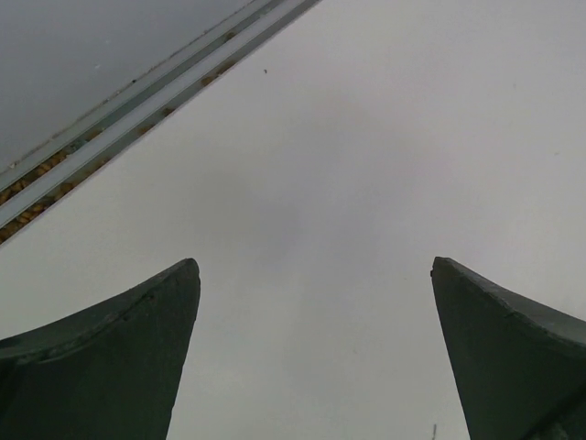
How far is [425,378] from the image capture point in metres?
0.236

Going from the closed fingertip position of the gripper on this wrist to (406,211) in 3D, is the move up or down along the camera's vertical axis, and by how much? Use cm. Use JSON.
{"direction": "up", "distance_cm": 2.5}

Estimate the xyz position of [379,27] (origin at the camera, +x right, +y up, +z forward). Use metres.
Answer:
(0.076, 0.169, 0.342)

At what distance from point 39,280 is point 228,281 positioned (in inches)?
3.93

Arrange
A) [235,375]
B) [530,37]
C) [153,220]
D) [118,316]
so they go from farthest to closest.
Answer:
[530,37] → [153,220] → [235,375] → [118,316]

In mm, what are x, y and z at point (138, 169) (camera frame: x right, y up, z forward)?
(-96, 32, 256)

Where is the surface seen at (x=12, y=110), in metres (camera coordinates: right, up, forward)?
(-0.169, 0.066, 0.250)

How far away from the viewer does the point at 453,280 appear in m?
0.124

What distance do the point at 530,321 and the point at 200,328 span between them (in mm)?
181

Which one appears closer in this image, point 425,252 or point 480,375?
point 480,375

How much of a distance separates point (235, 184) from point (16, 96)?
13.9 cm

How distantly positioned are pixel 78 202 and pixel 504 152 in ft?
1.025

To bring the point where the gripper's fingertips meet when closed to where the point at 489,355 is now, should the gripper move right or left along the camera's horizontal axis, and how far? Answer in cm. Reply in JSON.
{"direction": "right", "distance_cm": 4.2}

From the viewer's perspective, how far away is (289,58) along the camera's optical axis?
1.021 feet

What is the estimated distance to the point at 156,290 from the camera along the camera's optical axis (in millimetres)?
113

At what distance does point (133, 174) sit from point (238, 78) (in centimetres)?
10.5

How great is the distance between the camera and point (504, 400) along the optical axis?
0.090 meters

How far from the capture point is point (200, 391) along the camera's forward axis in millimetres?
214

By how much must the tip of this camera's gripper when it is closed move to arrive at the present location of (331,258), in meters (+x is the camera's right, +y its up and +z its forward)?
(0.016, -0.007, 0.105)

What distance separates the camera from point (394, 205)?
0.277 metres

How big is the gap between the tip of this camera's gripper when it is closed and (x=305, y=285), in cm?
9.9

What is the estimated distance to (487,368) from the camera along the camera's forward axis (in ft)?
0.323

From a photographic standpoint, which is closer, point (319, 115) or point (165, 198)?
point (165, 198)

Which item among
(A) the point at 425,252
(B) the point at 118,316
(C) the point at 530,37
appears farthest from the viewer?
(C) the point at 530,37

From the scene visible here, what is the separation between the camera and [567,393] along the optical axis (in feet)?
0.217

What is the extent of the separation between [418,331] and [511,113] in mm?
217
